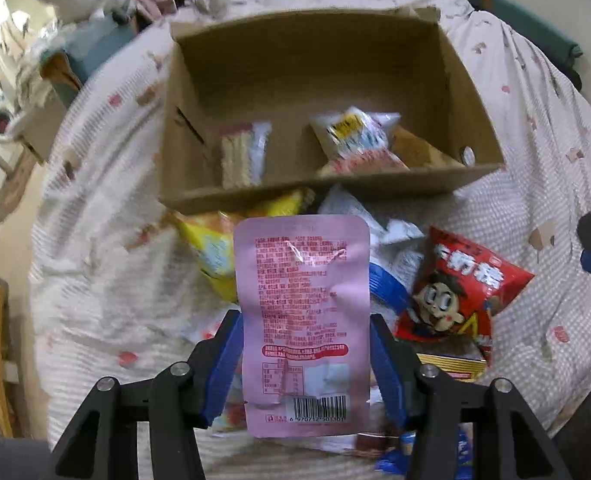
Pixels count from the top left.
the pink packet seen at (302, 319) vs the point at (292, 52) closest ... pink packet seen at (302, 319)
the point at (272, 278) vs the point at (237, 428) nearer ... point at (272, 278)
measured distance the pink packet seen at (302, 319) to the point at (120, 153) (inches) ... 14
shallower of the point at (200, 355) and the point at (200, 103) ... point at (200, 355)
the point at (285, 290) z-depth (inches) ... 4
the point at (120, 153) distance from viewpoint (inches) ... 12
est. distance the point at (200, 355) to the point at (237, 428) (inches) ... 4
